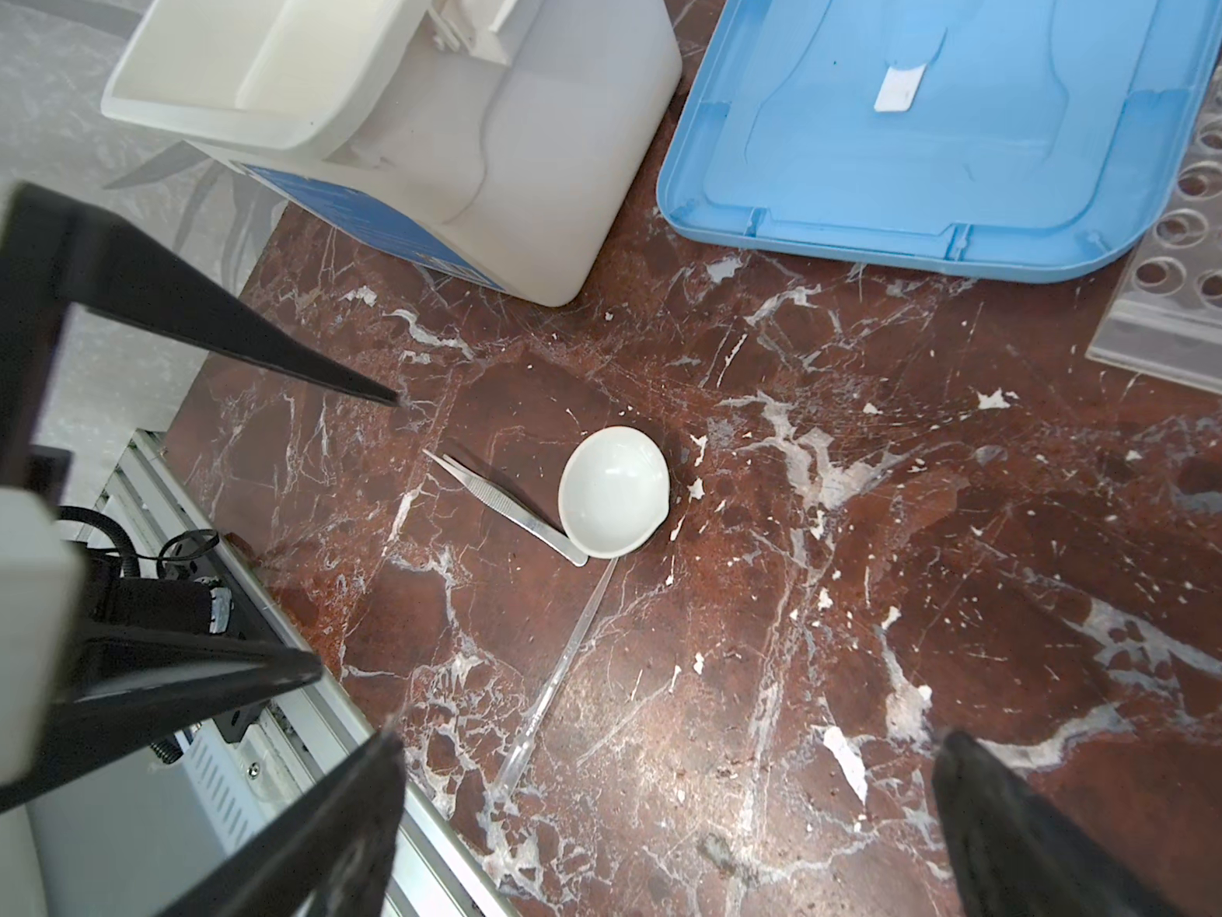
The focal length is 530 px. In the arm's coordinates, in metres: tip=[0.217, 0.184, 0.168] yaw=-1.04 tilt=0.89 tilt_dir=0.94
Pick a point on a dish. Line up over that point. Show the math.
Dish: at (614, 494)
Where the gripper would land: (820, 689)
Error right in the picture ≈ -0.098 m
Error up in the picture ≈ 0.091 m
Picture right, in the arm's axes = (cos(yaw), sin(yaw)) = (cos(-1.04), sin(-1.04)) = (0.506, -0.862)
Picture up, in the arm's axes = (-sin(yaw), cos(yaw)) = (0.862, 0.506)
Move = error right × picture right + error up × picture up = -0.098 × (0.506, -0.862) + 0.091 × (0.862, 0.506) = (0.029, 0.131) m
New position = tip + move = (0.217, 0.184) + (0.029, 0.131) = (0.246, 0.315) m
Length of the move = √(0.029² + 0.131²) = 0.134 m
Already lined up (within 0.02 m)? 0.134 ≥ 0.02, so no
